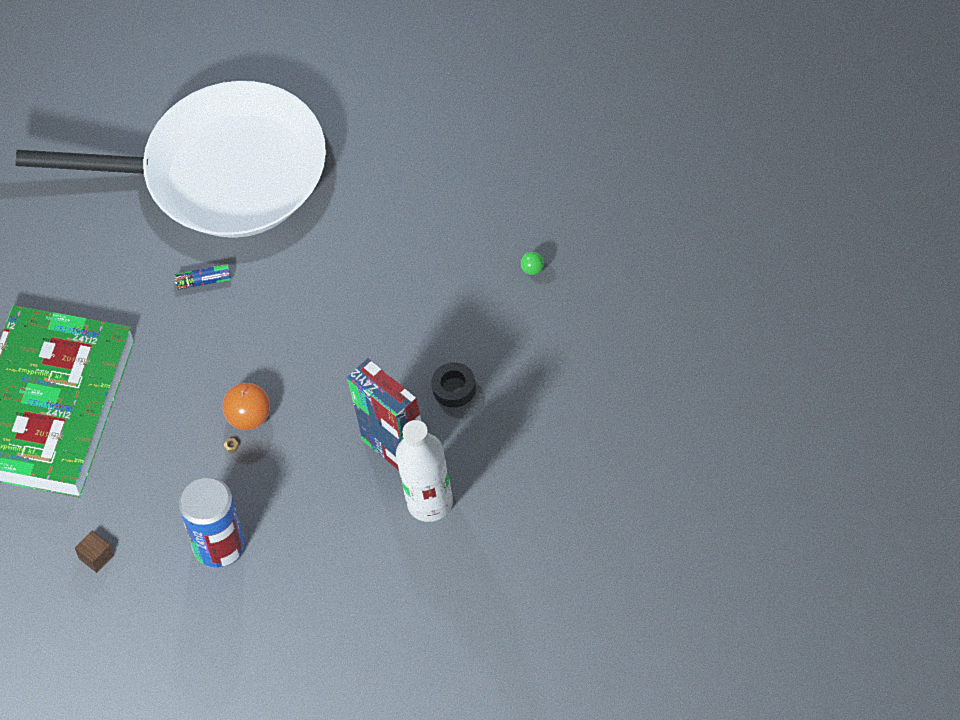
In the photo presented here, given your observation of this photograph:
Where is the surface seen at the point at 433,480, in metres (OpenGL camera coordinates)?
(-0.057, -0.148, -5.126)

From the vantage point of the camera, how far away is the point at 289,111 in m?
5.513

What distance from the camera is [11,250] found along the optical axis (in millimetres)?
5473

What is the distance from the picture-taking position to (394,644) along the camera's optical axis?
512.6cm

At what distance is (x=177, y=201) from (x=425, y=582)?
2.181ft

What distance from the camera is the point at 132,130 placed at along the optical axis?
5.552m

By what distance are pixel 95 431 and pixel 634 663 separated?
2.490 feet

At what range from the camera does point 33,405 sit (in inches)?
209.02

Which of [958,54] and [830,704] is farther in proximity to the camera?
[958,54]

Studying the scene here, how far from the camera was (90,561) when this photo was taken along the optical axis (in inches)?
204.49

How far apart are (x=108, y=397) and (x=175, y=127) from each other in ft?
1.350

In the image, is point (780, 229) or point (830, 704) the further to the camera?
point (780, 229)

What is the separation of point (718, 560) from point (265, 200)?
2.632 ft

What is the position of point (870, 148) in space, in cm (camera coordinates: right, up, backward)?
(50.7, 27.5, -542.9)

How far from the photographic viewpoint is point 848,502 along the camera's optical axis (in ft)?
16.954

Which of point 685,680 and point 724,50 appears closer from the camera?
point 685,680

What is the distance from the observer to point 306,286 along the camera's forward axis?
5.402 m
